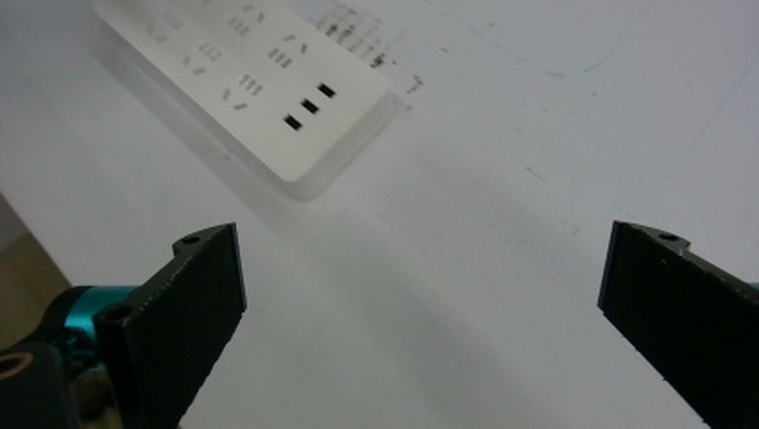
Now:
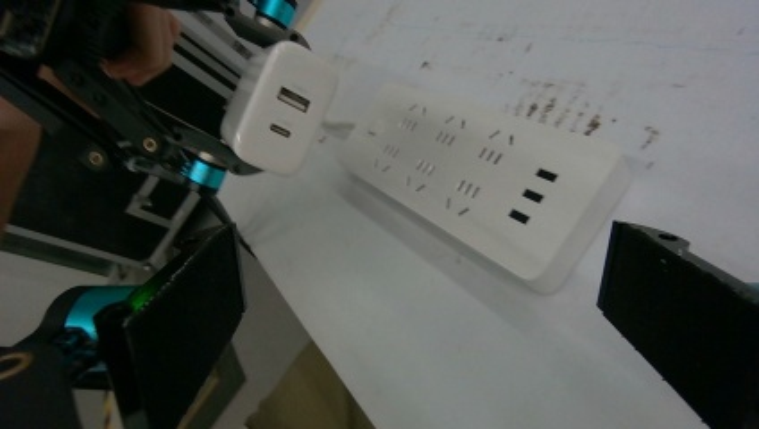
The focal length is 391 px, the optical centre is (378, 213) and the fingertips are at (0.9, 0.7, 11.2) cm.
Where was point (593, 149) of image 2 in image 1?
[369, 79]
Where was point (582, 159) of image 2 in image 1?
[359, 86]
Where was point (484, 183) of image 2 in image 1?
[267, 83]
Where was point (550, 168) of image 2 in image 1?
[331, 86]
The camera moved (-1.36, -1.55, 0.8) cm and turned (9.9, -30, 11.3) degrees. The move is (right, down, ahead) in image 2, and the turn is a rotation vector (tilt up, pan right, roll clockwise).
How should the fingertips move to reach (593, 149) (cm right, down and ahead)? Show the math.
Same point in image 1: (369, 79)
Lens distortion: small, but there's too little parallax to triangulate reliably
Depth ≈ 20.6 cm
Right of the camera = (x - centre x) · depth / focal length = (593 - 378) · 20.6 / 391 = 11.3 cm
Down from the camera = (y - centre y) · depth / focal length = (149 - 213) · 20.6 / 391 = -3.4 cm
From the fingertips = (right, down, depth) - fingertips = (11.3, -3.4, 20.6) - (0.9, 0.7, 11.2) = (10.4, -4.1, 9.4) cm
Between the fingers? no
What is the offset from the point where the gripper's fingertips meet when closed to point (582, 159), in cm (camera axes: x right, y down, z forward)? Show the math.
Same point in image 1: (359, 86)
Lens distortion: small, but there's too little parallax to triangulate reliably
Depth ≈ 20.8 cm
Right of the camera = (x - centre x) · depth / focal length = (582 - 378) · 20.8 / 391 = 10.9 cm
Down from the camera = (y - centre y) · depth / focal length = (159 - 213) · 20.8 / 391 = -2.9 cm
From the fingertips = (right, down, depth) - fingertips = (10.9, -2.9, 20.8) - (0.9, 0.7, 11.2) = (10.0, -3.6, 9.6) cm
Between the fingers? no
